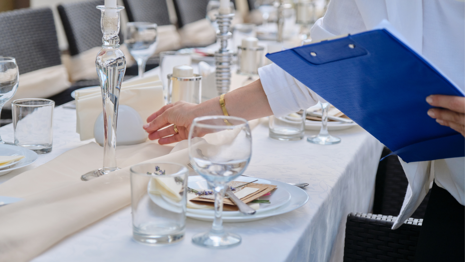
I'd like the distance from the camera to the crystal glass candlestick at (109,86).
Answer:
roughly 123.3 cm
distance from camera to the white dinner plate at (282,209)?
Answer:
roughly 109.9 cm
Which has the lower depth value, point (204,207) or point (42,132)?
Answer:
point (204,207)
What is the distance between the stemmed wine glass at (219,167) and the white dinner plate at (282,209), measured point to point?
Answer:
roughly 17.4 cm
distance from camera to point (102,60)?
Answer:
roughly 122.0 cm
